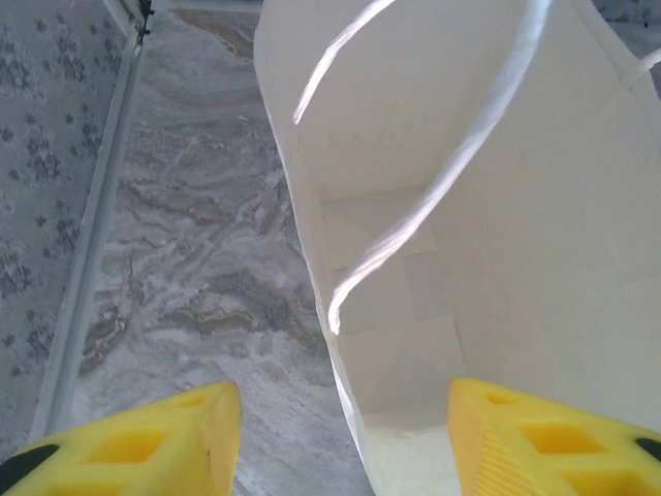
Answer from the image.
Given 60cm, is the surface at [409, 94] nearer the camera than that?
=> yes
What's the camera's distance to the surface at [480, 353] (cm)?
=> roughly 34.8cm
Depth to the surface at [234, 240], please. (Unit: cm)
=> roughly 40.4cm
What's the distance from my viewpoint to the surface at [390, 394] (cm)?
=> roughly 36.7cm
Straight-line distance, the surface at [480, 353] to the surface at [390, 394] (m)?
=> roughly 0.088m
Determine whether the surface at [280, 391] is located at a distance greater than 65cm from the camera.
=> no
